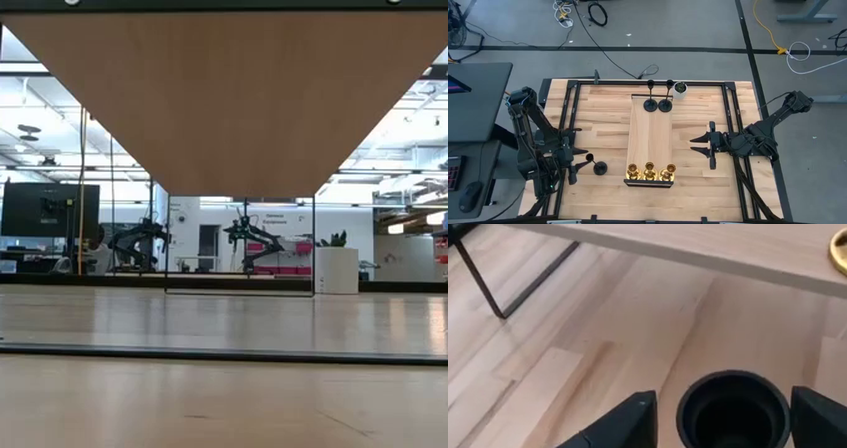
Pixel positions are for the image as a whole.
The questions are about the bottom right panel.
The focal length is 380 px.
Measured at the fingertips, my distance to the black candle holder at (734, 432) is 1.2 cm.
